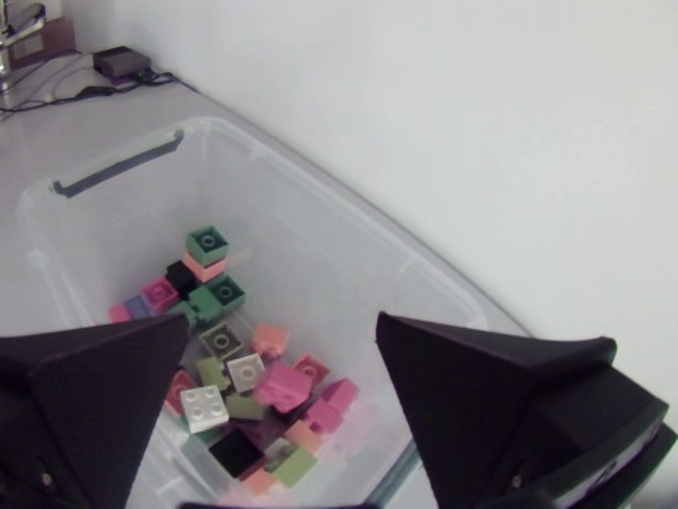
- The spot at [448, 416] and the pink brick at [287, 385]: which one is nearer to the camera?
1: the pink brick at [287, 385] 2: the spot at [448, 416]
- 2
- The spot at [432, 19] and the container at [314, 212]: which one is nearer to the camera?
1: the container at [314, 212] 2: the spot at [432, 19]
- 1
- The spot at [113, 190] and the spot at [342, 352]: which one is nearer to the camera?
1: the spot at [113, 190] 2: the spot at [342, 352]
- 1
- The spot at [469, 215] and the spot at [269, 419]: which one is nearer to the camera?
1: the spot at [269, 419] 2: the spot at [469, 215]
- 1
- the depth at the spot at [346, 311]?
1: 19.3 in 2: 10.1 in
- 2
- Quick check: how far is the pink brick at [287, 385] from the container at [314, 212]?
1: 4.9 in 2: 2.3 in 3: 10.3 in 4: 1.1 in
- 1
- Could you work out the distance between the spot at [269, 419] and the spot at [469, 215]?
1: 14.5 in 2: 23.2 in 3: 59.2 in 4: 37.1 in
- 1
